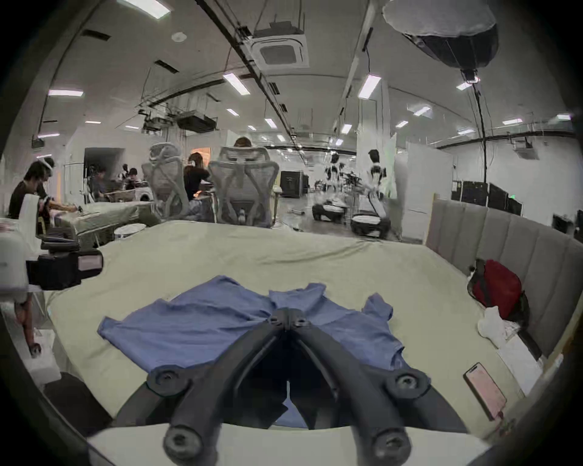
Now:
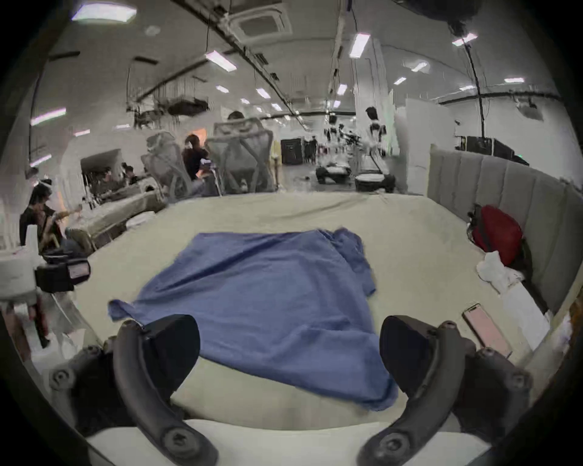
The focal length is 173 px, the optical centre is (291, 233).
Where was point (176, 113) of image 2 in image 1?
[184, 126]
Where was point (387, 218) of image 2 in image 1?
[390, 271]
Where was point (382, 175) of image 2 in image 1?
[378, 218]
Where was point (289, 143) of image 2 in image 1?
[289, 176]
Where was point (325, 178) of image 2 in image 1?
[320, 216]
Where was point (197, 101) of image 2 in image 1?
[206, 119]
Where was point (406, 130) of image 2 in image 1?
[405, 174]
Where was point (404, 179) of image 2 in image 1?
[399, 222]
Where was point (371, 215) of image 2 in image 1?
[374, 266]
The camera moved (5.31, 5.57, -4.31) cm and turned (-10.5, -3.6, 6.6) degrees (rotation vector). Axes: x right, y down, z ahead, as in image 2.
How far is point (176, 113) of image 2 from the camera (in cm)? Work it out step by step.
Same point in image 1: (184, 126)
Lens distortion: too large to triangulate
Estimated depth ≈ 467.2 cm
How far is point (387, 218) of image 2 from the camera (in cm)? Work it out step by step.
Same point in image 1: (390, 271)
Lens distortion: too large to triangulate
Estimated depth ≈ 67.5 cm
